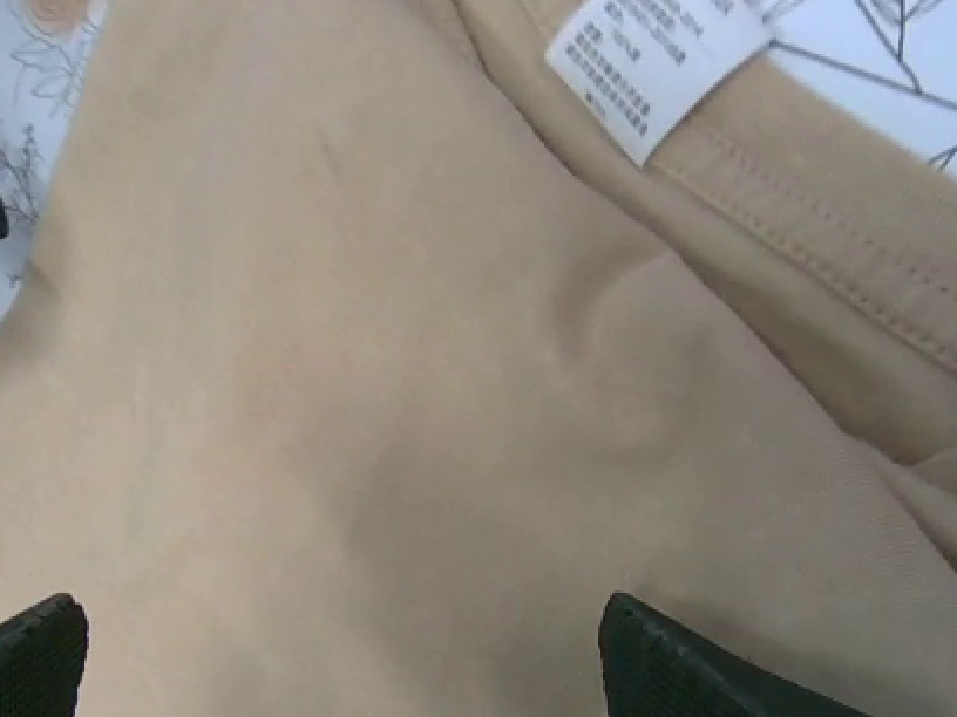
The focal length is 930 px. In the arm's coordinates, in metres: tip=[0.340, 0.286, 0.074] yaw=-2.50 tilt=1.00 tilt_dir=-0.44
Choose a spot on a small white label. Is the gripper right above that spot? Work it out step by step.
Small white label: at (662, 29)
Where the gripper would land: (442, 591)
Gap right in the image ≈ 0.034 m
Gap up in the image ≈ 0.103 m
Image right, in the arm's axes = (cos(yaw), sin(yaw)) = (cos(-2.50), sin(-2.50)) = (-0.801, -0.598)
Image up, in the arm's axes = (-sin(yaw), cos(yaw)) = (0.598, -0.801)
Move = gap right * image right + gap up * image up = 0.034 * (-0.801, -0.598) + 0.103 * (0.598, -0.801) = (0.034, -0.103) m
Target = tip + move = (0.340, 0.286) + (0.034, -0.103) = (0.374, 0.183) m
Length of the move = sqrt(0.034^2 + (-0.103)^2) = 0.108 m
Lined up (within 0.02 m)? 0.108 >= 0.02, so no
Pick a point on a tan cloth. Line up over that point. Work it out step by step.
Tan cloth: at (350, 397)
Where the gripper would land: (442, 591)
Gap right in the image ≈ -0.020 m
Gap up in the image ≈ 0.036 m
Image right, in the arm's axes = (cos(yaw), sin(yaw)) = (cos(-2.50), sin(-2.50)) = (-0.801, -0.598)
Image up, in the arm's axes = (-sin(yaw), cos(yaw)) = (0.598, -0.801)
Move = gap right * image right + gap up * image up = -0.020 * (-0.801, -0.598) + 0.036 * (0.598, -0.801) = (0.038, -0.017) m
Target = tip + move = (0.340, 0.286) + (0.038, -0.017) = (0.378, 0.269) m
Length of the move = sqrt(0.038^2 + (-0.017)^2) = 0.042 m
Lined up to begin with (within 0.02 m)? 0.042 >= 0.02, so no
